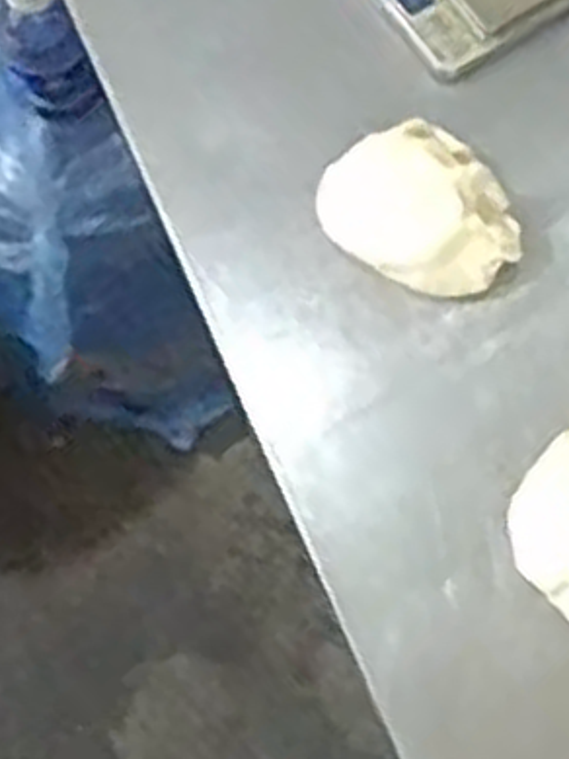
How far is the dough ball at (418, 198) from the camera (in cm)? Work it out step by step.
Edge pixels: (351, 146), (493, 287)
Real size ~ 7.9 cm
Apparent size = sqrt((493 - 351)**2 + (287 - 146)**2) = 200 px
Focal length ~ 1430 px
Distance = focal length * real size / apparent size = 1430 * 7.9 / 200 = 56.5 cm
